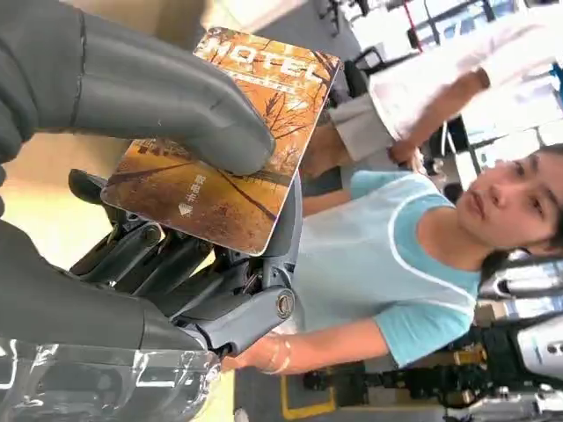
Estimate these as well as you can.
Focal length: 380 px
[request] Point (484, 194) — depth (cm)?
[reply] 69.6 cm from the camera.
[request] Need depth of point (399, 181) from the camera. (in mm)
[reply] It's about 877 mm away.
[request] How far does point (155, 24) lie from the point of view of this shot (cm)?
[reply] Maybe 54.5 cm.
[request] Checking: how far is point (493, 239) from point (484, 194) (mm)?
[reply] Just about 83 mm.
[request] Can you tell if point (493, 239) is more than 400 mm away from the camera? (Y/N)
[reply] Y
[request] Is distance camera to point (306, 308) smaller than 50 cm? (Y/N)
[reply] N
